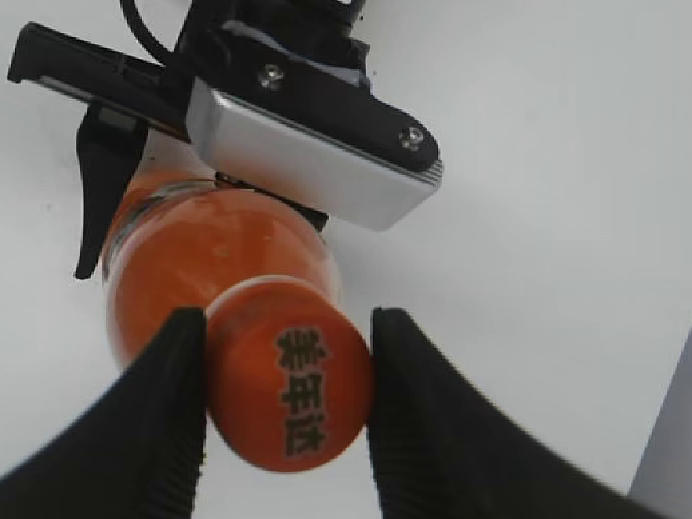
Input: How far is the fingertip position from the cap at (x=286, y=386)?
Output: approximately 0.7 inches
